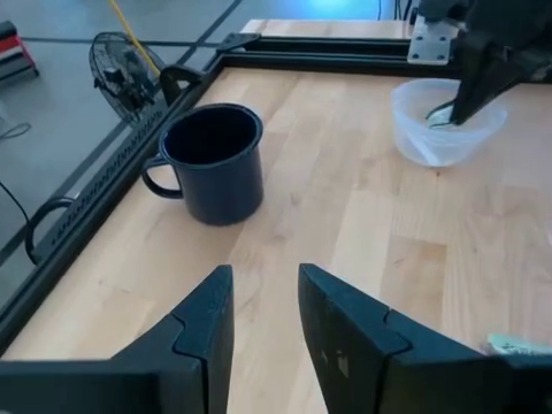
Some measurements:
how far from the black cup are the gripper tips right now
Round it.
~31 centimeters.
